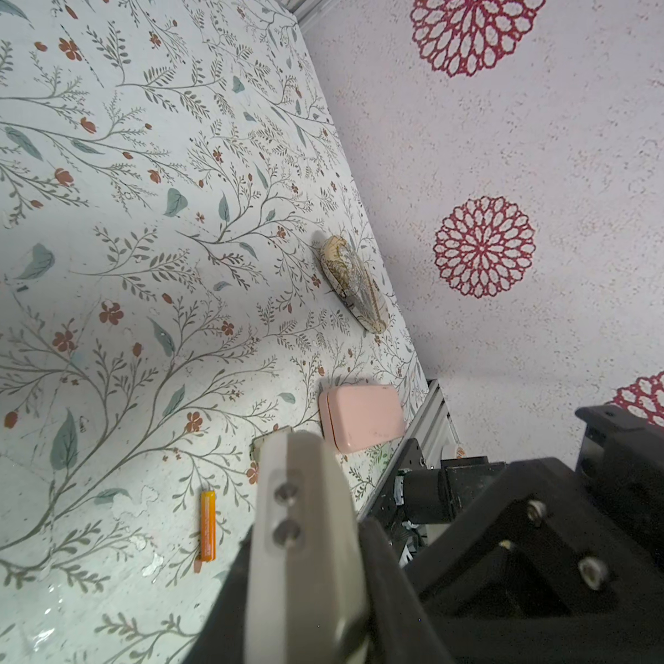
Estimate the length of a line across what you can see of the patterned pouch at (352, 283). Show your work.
True span ≈ 15.4 cm
Endpoints: (328, 239), (380, 333)
Span in the image = √((380 − 328)² + (333 − 239)²) = 107 px
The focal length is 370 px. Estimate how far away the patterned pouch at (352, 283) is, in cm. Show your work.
Distance = focal length × true span / span in the image = 370 × 15.4 / 107 = 53.3 cm
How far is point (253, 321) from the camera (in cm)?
37.5
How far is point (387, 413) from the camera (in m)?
0.489
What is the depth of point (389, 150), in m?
0.719
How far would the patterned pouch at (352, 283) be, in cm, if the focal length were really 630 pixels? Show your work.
Distance = focal length × true span / span in the image = 630 × 15.4 / 107 = 90.7 cm
